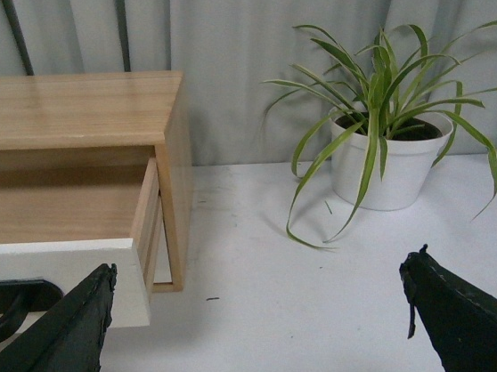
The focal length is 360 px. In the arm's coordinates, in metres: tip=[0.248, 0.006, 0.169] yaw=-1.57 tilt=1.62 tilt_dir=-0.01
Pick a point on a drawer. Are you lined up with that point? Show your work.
Drawer: pixel (52, 214)
Going straight down, the gripper lands: below the image
Gap right in the image ≈ -0.186 m
Gap up in the image ≈ 0.244 m
Image right, in the arm's axes = (cos(yaw), sin(yaw)) = (cos(-1.57), sin(-1.57)) = (0.001, -1.000)
Image up, in the arm's axes = (-sin(yaw), cos(yaw)) = (1.000, 0.001)
Move = gap right * image right + gap up * image up = -0.186 * (0.001, -1.000) + 0.244 * (1.000, 0.001) = (0.244, 0.186) m
New position = tip + move = (0.248, 0.006) + (0.244, 0.186) = (0.492, 0.192) m
Length of the move = sqrt(0.244^2 + 0.186^2) = 0.307 m
Lined up (within 0.02 m)? 0.307 >= 0.02, so no
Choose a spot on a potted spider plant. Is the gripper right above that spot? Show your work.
Potted spider plant: pixel (384, 150)
Going straight down, the gripper lands: below the image
Gap right in the image ≈ 0.217 m
Gap up in the image ≈ 0.364 m
Image right, in the arm's axes = (cos(yaw), sin(yaw)) = (cos(-1.57), sin(-1.57)) = (0.001, -1.000)
Image up, in the arm's axes = (-sin(yaw), cos(yaw)) = (1.000, 0.001)
Move = gap right * image right + gap up * image up = 0.217 * (0.001, -1.000) + 0.364 * (1.000, 0.001) = (0.364, -0.217) m
New position = tip + move = (0.248, 0.006) + (0.364, -0.217) = (0.612, -0.211) m
Length of the move = sqrt(0.364^2 + (-0.217)^2) = 0.424 m
Lined up (within 0.02 m)? 0.424 >= 0.02, so no
